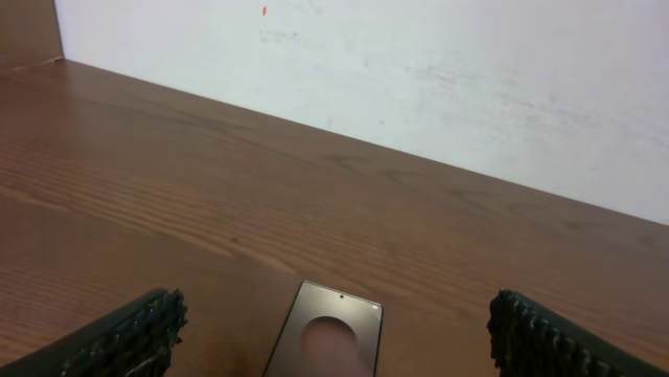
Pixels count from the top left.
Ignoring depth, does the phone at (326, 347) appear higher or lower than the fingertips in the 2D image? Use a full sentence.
The phone at (326, 347) is lower in the 2D image.
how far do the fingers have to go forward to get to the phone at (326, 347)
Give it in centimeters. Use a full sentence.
The approach-axis offset between the TCP and the phone at (326, 347) is 10.8 cm.
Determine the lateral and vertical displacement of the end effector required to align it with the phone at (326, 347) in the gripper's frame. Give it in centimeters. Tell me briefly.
You'd move 0.8 cm to the left and 15.0 cm down.
